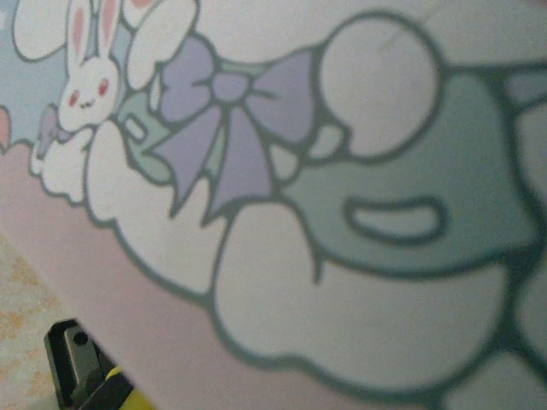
How far is the surface at (15,315) from the surface at (20,330)? (Unit: centimeters) No need to be exact.

3 cm

How far is the surface at (43,356) from the surface at (14,345)? (Unit: centimeters) No need to be exact.

6 cm

How far is the surface at (32,305) from the surface at (20,382)? (Unit: centimeters) No need to be exact.

14 cm

What's the range from the camera to the surface at (32,305)? (Unit: centimeters) No need to be exact.

59 cm

